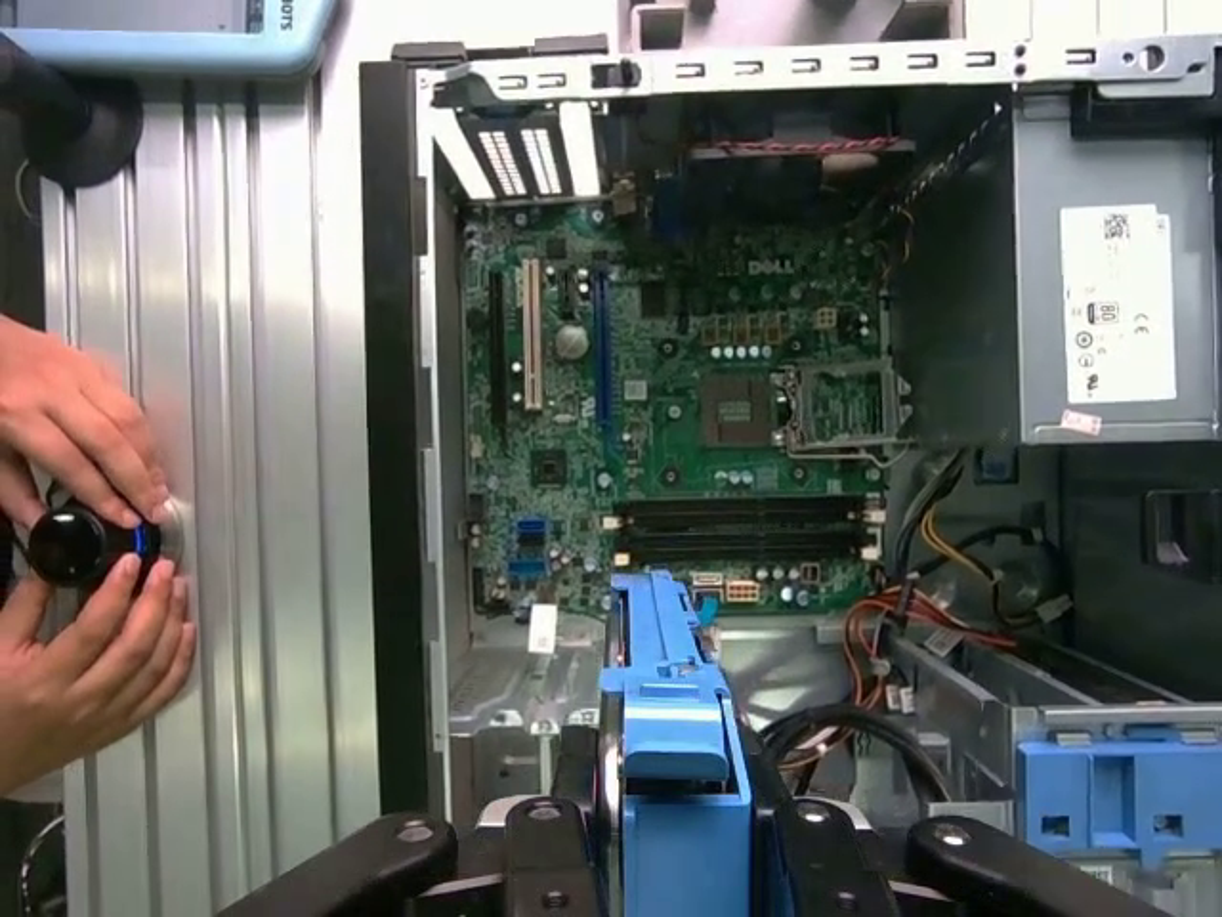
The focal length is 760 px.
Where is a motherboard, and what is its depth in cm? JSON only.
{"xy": [684, 405], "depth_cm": 44.7}
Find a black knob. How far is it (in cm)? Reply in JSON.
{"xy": [73, 549], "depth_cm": 42.6}
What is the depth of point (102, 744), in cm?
45.9
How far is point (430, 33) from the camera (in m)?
0.466
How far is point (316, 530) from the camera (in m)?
0.473
